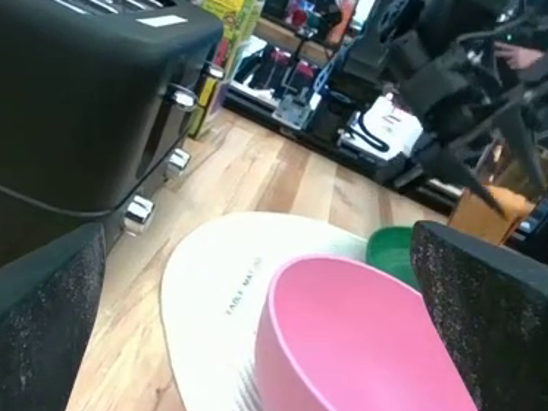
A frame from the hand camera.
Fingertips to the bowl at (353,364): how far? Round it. 10 in
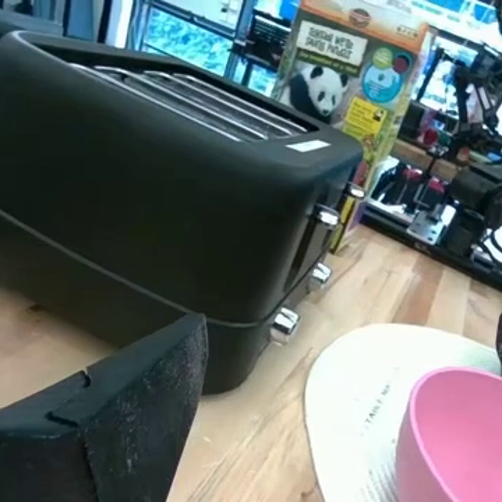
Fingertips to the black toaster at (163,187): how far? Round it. 7 in
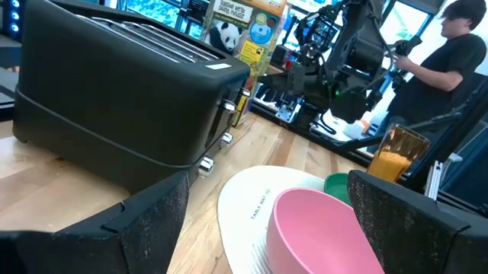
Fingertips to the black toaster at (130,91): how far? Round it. 8 in
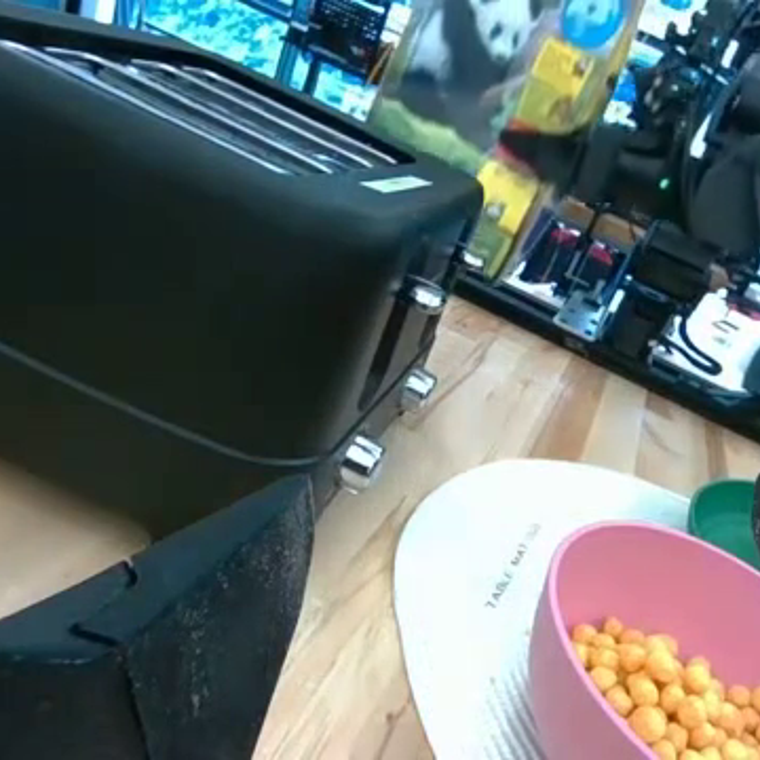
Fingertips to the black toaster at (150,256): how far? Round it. 8 in
